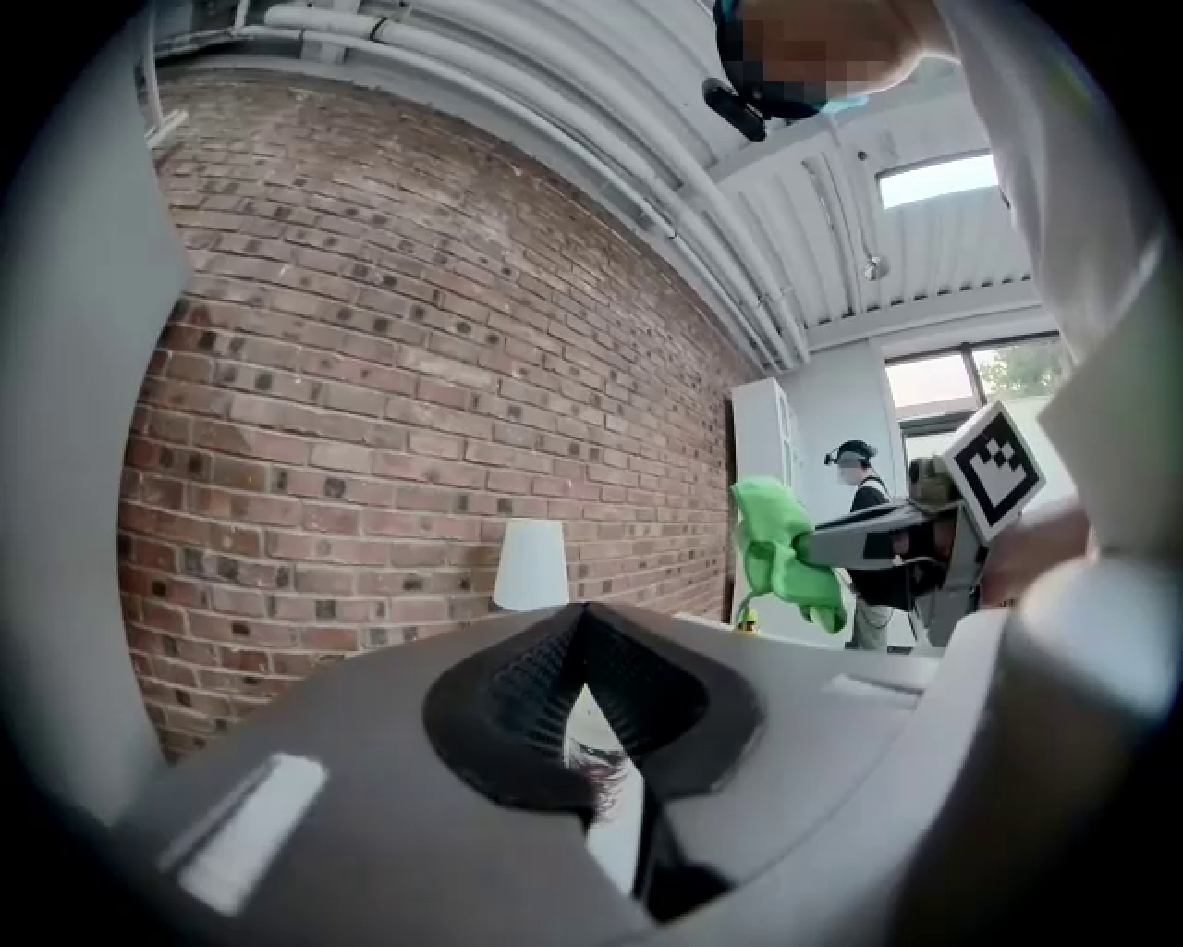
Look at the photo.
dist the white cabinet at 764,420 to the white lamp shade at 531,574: 1539 millimetres
